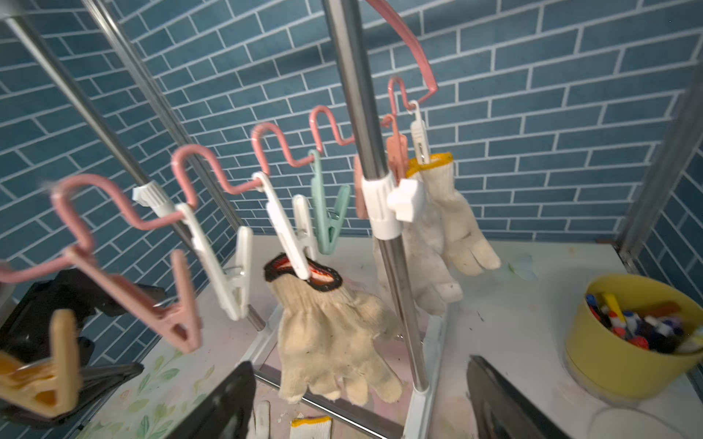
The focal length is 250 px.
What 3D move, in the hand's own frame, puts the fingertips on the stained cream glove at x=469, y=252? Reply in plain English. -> It's 12.8 centimeters right, 6.0 centimeters down and 17.6 centimeters forward.
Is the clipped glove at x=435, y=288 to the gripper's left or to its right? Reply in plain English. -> Easy: right.
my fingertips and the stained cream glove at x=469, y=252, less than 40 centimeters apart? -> yes
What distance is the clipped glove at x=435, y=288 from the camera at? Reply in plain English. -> About 28.8 centimeters from the camera.
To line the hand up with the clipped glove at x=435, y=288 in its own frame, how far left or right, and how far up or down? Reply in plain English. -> To center the clipped glove at x=435, y=288 on the tool axis, the gripper moves 9.3 centimeters right and 10.1 centimeters down.
